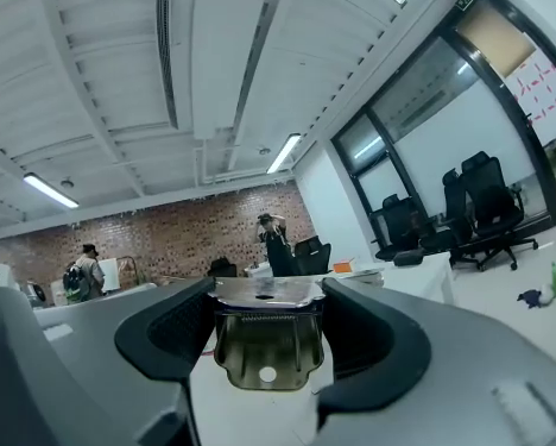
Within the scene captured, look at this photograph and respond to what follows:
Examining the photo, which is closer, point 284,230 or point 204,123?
point 204,123

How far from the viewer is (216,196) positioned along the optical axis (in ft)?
11.397

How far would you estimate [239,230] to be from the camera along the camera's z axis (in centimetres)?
348.9

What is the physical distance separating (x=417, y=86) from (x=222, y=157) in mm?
3239

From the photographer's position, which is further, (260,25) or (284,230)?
(284,230)

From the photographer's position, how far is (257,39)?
1.119 meters

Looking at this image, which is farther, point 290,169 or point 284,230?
point 290,169

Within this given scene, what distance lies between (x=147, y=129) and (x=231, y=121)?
1.089m

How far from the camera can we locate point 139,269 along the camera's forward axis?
264.5 centimetres

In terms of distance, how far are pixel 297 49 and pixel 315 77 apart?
55.8 cm

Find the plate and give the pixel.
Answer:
(266,350)

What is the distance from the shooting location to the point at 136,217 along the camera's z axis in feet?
9.142

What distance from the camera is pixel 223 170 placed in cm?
336.1

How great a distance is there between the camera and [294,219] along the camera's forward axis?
3992mm

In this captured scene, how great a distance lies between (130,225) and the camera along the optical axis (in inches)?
107.09

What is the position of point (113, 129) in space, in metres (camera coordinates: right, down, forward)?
(-1.975, -1.049, 1.441)

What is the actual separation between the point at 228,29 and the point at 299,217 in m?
3.588

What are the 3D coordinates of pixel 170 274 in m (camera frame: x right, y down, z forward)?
(-1.852, 0.952, 2.829)
